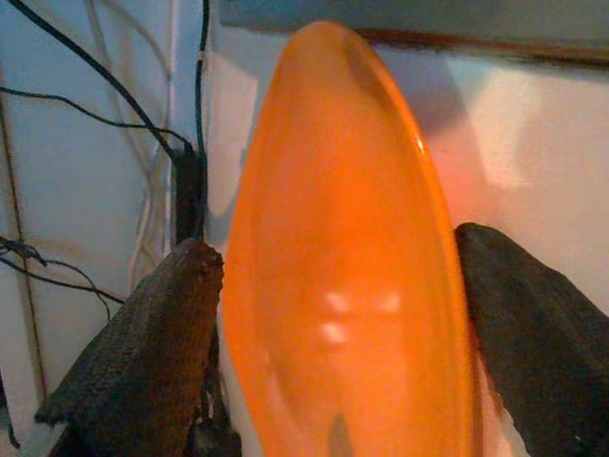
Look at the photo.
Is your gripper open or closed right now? Open, around the orange dish
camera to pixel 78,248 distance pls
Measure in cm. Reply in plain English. The depth is 47.2cm.
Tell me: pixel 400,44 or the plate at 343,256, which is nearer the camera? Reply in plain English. Going with pixel 400,44.
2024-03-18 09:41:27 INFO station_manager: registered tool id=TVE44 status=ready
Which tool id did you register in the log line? TVE44
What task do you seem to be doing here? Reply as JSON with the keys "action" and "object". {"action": "grasping or placing", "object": "orange dish"}
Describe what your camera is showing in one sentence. A glossy orange dish sits between two dark, textured gripper fingers against a pale surface, with several dark cables on the left.
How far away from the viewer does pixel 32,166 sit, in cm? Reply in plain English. Close to 40.9cm.
